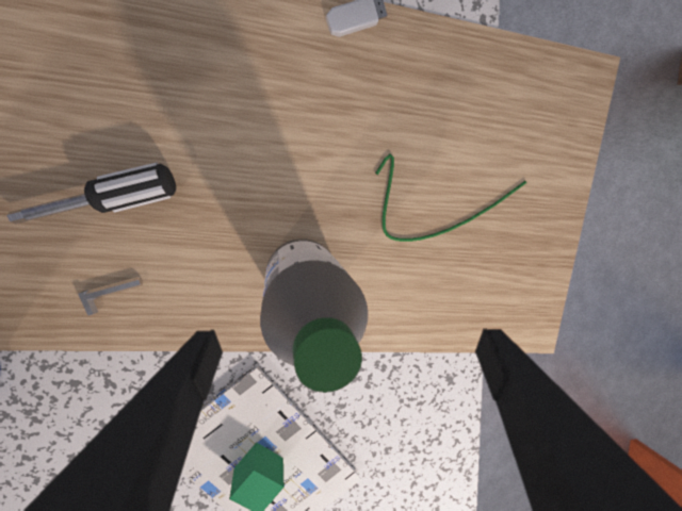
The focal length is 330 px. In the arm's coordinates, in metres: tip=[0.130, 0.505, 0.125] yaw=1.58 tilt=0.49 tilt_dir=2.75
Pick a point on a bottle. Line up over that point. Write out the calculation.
Bottle: at (314, 303)
Where the gripper would land: (323, 289)
Offset right in the image ≈ -0.006 m
Offset up in the image ≈ -0.005 m
Image right, in the arm's axes = (cos(yaw), sin(yaw)) = (cos(1.58), sin(1.58)) = (-0.009, 1.000)
Image up, in the arm's axes = (-sin(yaw), cos(yaw)) = (-1.000, -0.009)
Move = offset right · image right + offset up · image up = -0.006 · (-0.009, 1.000) + (-0.005) · (-1.000, -0.009) = (0.005, -0.006) m
Target = tip + move = (0.130, 0.505) + (0.005, -0.006) = (0.135, 0.499) m
Length of the move = √(0.005² + (-0.006)²) = 0.008 m
Lined up before the move (within 0.02 m)? 0.008 < 0.02, so yes
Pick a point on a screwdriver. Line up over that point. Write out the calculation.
Screwdriver: at (110, 193)
Where the gripper would land: (323, 289)
Offset right in the image ≈ -0.139 m
Offset up in the image ≈ 0.051 m
Image right, in the arm's axes = (cos(yaw), sin(yaw)) = (cos(1.58), sin(1.58)) = (-0.009, 1.000)
Image up, in the arm's axes = (-sin(yaw), cos(yaw)) = (-1.000, -0.009)
Move = offset right · image right + offset up · image up = -0.139 · (-0.009, 1.000) + 0.051 · (-1.000, -0.009) = (-0.050, -0.139) m
Target = tip + move = (0.130, 0.505) + (-0.050, -0.139) = (0.080, 0.366) m
Length of the move = √((-0.050)² + (-0.139)²) = 0.148 m
Lined up before the move (within 0.02 m)? 0.148 ≥ 0.02, so no
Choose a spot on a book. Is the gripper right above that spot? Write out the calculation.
Book: at (273, 429)
Where the gripper would land: (323, 289)
Offset right in the image ≈ -0.036 m
Offset up in the image ≈ -0.173 m
Image right, in the arm's axes = (cos(yaw), sin(yaw)) = (cos(1.58), sin(1.58)) = (-0.009, 1.000)
Image up, in the arm's axes = (-sin(yaw), cos(yaw)) = (-1.000, -0.009)
Move = offset right · image right + offset up · image up = -0.036 · (-0.009, 1.000) + (-0.173) · (-1.000, -0.009) = (0.173, -0.034) m
Target = tip + move = (0.130, 0.505) + (0.173, -0.034) = (0.303, 0.471) m
Length of the move = √(0.173² + (-0.034)²) = 0.176 m
Lined up (within 0.02 m)? 0.176 ≥ 0.02, so no
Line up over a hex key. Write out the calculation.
Hex key: at (107, 291)
Where the gripper would land: (323, 289)
Offset right in the image ≈ -0.159 m
Offset up in the image ≈ -0.027 m
Image right, in the arm's axes = (cos(yaw), sin(yaw)) = (cos(1.58), sin(1.58)) = (-0.009, 1.000)
Image up, in the arm's axes = (-sin(yaw), cos(yaw)) = (-1.000, -0.009)
Move = offset right · image right + offset up · image up = -0.159 · (-0.009, 1.000) + (-0.027) · (-1.000, -0.009) = (0.028, -0.159) m
Target = tip + move = (0.130, 0.505) + (0.028, -0.159) = (0.158, 0.346) m
Length of the move = √(0.028² + (-0.159)²) = 0.161 m
Lined up before the move (within 0.02 m)? 0.161 ≥ 0.02, so no
